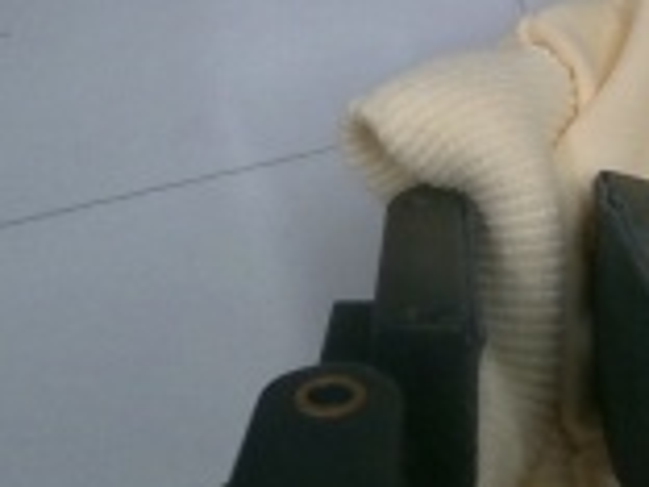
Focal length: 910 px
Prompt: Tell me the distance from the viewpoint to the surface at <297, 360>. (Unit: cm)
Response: 13.1

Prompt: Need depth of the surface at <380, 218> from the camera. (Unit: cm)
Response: 13.7

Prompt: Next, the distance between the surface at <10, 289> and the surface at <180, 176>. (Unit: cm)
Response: 2.9

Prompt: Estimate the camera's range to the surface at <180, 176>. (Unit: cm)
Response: 14.3

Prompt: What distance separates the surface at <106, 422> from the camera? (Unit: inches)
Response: 5.1

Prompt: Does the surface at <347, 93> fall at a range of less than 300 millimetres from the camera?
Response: yep

